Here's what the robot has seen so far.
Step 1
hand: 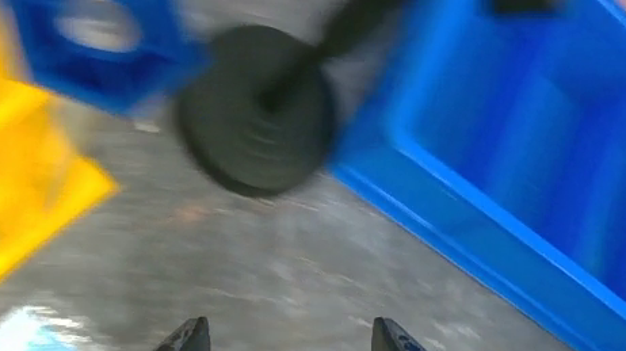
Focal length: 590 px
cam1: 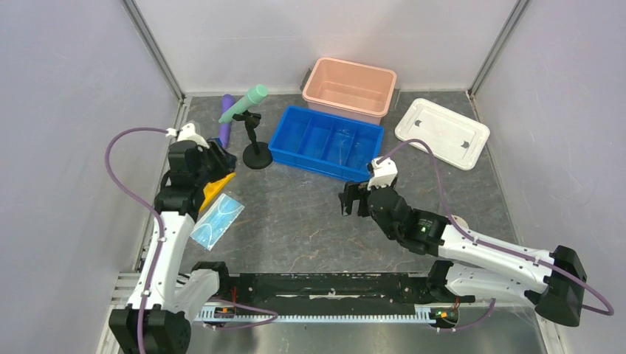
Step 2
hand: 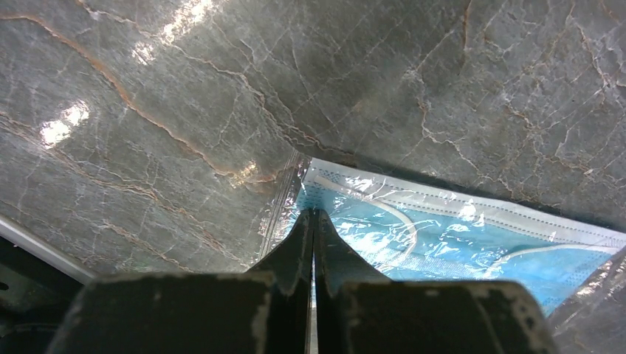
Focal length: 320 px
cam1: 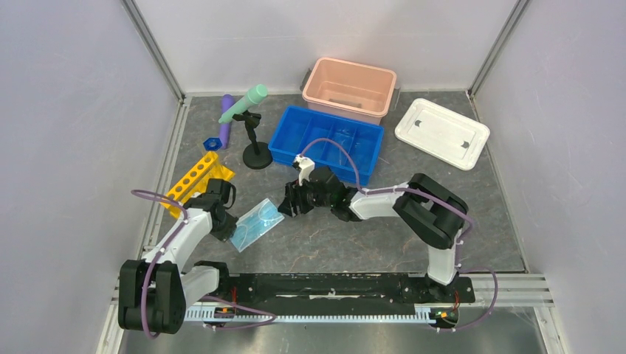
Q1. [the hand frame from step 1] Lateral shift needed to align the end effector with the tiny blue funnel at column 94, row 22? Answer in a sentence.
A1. In the left-right direction, the tiny blue funnel at column 94, row 22 is displaced from the claw by 5.4 cm to the left.

